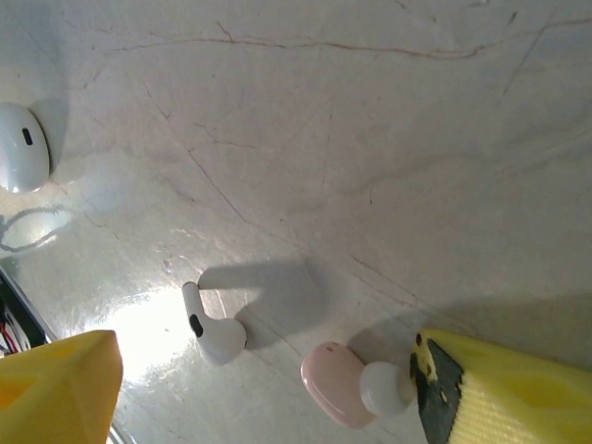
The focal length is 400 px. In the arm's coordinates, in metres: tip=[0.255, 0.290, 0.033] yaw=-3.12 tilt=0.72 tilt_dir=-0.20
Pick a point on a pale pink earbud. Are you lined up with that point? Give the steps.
Pale pink earbud: pixel (337, 383)
Where the gripper would land if lowered straight down: (322, 308)
Offset right in the image ≈ 0.012 m
Offset up in the image ≈ -0.010 m
Image right, in the arm's axes = (cos(yaw), sin(yaw)) = (cos(-3.12), sin(-3.12)) = (-1.000, -0.022)
Image up, in the arm's axes = (-sin(yaw), cos(yaw)) = (0.022, -1.000)
Move = offset right · image right + offset up · image up = 0.012 · (-1.000, -0.022) + (-0.010) · (0.022, -1.000) = (-0.012, 0.010) m
Goal = tip + move = (0.255, 0.290) + (-0.012, 0.010) = (0.243, 0.300) m
Distance to move = √((-0.012)² + 0.010²) = 0.016 m
Lined up (within 0.02 m)? 0.016 < 0.02, so yes
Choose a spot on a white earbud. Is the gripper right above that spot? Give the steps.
White earbud: pixel (210, 326)
Where the gripper would land if lowered straight down: (322, 308)
Offset right in the image ≈ -0.036 m
Offset up in the image ≈ -0.017 m
Image right, in the arm's axes = (cos(yaw), sin(yaw)) = (cos(-3.12), sin(-3.12)) = (-1.000, -0.022)
Image up, in the arm's axes = (-sin(yaw), cos(yaw)) = (0.022, -1.000)
Move = offset right · image right + offset up · image up = -0.036 · (-1.000, -0.022) + (-0.017) · (0.022, -1.000) = (0.036, 0.018) m
Goal = tip + move = (0.255, 0.290) + (0.036, 0.018) = (0.291, 0.308) m
Distance to move = √(0.036² + 0.018²) = 0.040 m
Lined up (within 0.02 m)? 0.040 ≥ 0.02, so no
